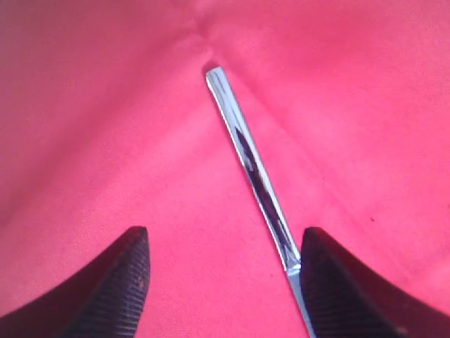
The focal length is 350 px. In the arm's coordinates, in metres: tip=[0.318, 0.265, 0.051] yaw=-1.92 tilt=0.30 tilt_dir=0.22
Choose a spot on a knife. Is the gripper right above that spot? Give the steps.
Knife: at (253, 177)
Where the gripper would land: (240, 203)
Gap right in the picture ~ 0.007 m
Gap up in the picture ~ 0.014 m
Picture right, in the arm's axes = (cos(yaw), sin(yaw)) = (cos(-1.92), sin(-1.92)) = (-0.342, -0.940)
Picture up, in the arm's axes = (-sin(yaw), cos(yaw)) = (0.940, -0.342)
Move = gap right * picture right + gap up * picture up = 0.007 * (-0.342, -0.940) + 0.014 * (0.940, -0.342) = (0.011, -0.011) m
Target = tip + move = (0.318, 0.265) + (0.011, -0.011) = (0.329, 0.254) m
Length of the move = sqrt(0.011**2 + (-0.011)**2) = 0.016 m
Lined up (within 0.02 m)? 0.016 < 0.02, so yes
